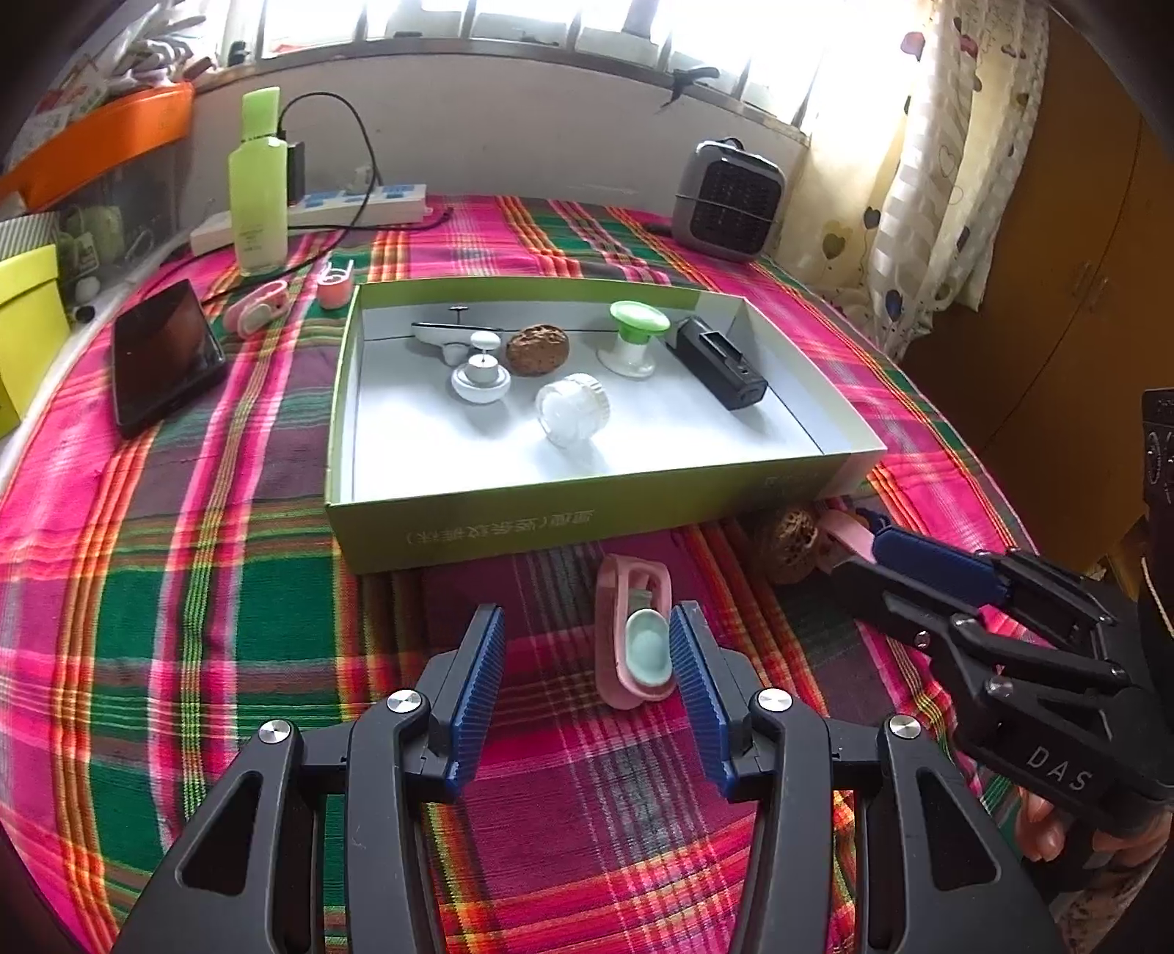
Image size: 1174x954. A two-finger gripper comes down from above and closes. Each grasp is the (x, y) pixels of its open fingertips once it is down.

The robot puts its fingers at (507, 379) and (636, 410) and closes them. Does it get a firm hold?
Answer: No

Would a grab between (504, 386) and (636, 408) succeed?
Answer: No

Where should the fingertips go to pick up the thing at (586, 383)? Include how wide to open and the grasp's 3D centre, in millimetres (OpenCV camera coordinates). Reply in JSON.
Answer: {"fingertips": [[495, 414], [638, 440]], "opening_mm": 62, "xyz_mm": [-8, -30, 189]}

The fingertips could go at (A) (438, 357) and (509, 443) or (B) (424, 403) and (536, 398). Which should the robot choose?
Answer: B

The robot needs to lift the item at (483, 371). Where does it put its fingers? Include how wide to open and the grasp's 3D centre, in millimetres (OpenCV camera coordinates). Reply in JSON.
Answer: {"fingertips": [[412, 393], [546, 394]], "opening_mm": 61, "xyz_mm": [-48, -48, 195]}

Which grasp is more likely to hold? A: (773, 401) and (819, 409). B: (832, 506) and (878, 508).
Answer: A

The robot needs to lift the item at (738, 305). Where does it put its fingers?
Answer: [[298, 404], [410, 383]]

